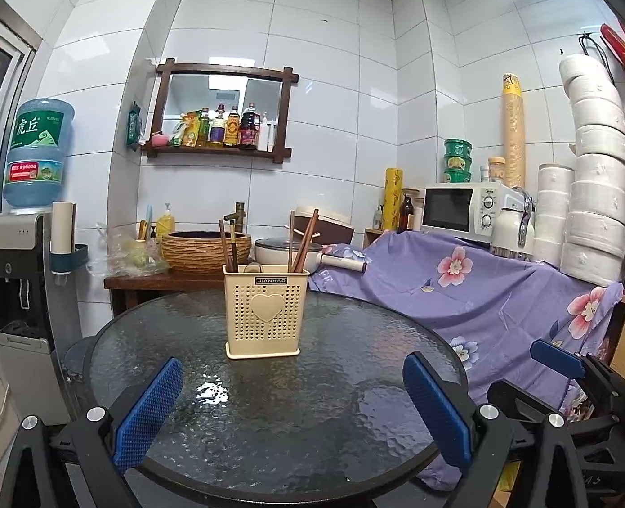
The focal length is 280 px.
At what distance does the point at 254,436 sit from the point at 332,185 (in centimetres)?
141.9

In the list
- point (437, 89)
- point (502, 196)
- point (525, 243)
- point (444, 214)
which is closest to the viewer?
point (525, 243)

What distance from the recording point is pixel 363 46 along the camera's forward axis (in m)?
1.45

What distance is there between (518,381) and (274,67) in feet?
5.86

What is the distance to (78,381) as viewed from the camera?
57.7 centimetres

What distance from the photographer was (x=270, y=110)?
4.454 feet

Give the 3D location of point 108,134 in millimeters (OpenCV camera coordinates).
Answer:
(-760, -478, 767)

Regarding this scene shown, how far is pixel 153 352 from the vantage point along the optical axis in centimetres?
41.4

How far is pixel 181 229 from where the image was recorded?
1.29m

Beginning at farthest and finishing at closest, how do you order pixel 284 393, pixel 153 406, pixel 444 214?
pixel 444 214 > pixel 284 393 > pixel 153 406

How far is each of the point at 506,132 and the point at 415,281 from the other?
86.2cm

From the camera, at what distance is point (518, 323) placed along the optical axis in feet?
2.07

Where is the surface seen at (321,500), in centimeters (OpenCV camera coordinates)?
(1.4, 22.7, 18.0)

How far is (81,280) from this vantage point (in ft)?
2.64

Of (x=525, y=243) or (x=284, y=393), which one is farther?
(x=525, y=243)

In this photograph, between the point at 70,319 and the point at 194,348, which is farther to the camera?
the point at 70,319

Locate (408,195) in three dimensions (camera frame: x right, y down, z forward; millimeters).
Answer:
(499, -305, 1355)

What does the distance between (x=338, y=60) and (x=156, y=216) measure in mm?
1414

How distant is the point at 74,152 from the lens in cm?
72.2

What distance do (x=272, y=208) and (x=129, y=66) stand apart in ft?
3.35

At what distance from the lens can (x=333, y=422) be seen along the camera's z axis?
30.6 centimetres

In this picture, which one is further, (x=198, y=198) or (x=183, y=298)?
(x=198, y=198)

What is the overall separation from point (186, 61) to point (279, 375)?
1598mm
